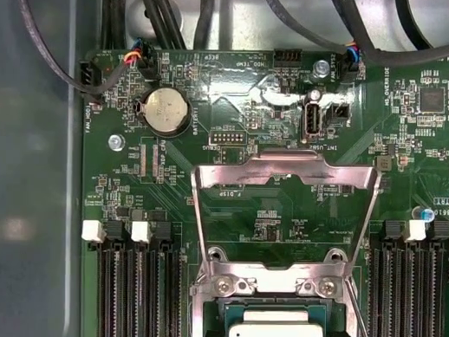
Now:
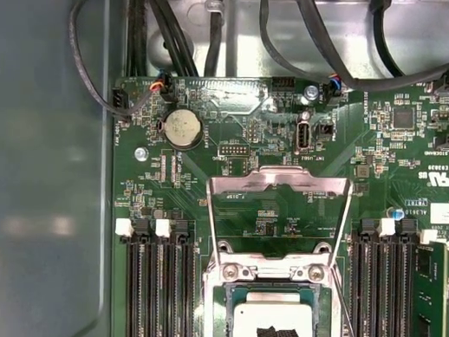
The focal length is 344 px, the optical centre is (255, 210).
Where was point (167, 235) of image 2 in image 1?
[146, 240]
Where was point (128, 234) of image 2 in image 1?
[98, 239]
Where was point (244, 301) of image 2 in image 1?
[241, 320]
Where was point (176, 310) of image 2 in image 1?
[158, 330]
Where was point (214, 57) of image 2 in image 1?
[205, 28]
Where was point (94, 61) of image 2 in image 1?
[55, 27]
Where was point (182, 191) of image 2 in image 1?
[166, 187]
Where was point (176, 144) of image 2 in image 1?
[158, 130]
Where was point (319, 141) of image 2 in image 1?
[331, 127]
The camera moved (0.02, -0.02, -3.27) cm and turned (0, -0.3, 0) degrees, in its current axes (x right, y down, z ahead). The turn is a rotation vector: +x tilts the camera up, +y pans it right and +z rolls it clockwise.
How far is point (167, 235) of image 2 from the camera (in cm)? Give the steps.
Same point in image 1: (146, 240)
Lens distortion: small
Corrected for the turn = (146, 240) rotated by (0, 0.3, 0) degrees = (148, 240)
Shift in x = 148 − 167 = -19 px
Pixels from centre = 148 − 255 = -107 px
Depth = (focal length × move right − pixels from centre × move ahead) ÷ shift = (344 × 0.02 − (-107) × (-3.27)) ÷ (-19) = (6.88 − 349.89) ÷ (-19) = -343.01 ÷ (-19) = 18.1 cm
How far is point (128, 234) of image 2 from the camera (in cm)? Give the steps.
Same point in image 1: (98, 239)
Lens distortion: small
Corrected for the turn = (98, 239) rotated by (0, 0.3, 0) degrees = (100, 239)
Shift in x = 100 − 128 = -28 px
Pixels from centre = 100 − 255 = -155 px
Depth = (focal length × move right − pixels from centre × move ahead) ÷ shift = (344 × 0.02 − (-155) × (-3.27)) ÷ (-28) = (6.88 − 506.85) ÷ (-28) = -499.97 ÷ (-28) = 17.9 cm
